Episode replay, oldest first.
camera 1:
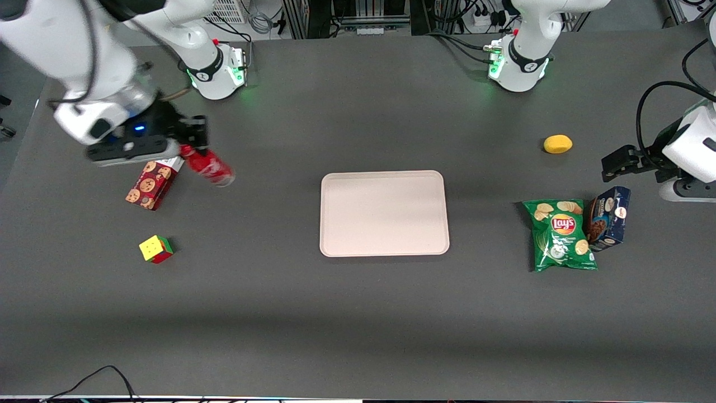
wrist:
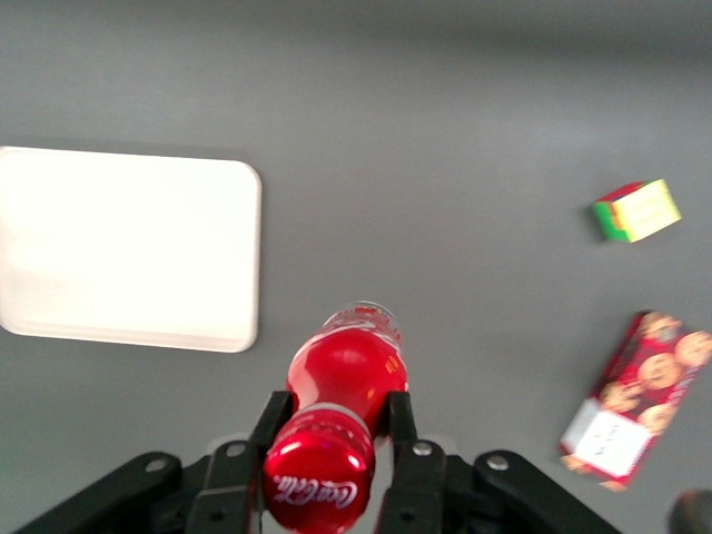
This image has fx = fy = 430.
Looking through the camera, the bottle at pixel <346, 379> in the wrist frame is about 15.8 cm away.
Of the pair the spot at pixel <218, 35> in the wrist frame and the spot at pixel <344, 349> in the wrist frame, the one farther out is the spot at pixel <218, 35> in the wrist frame.
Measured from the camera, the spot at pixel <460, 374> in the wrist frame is 61.2 cm away.
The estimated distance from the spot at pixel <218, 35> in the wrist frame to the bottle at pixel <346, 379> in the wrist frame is 56.1 cm.
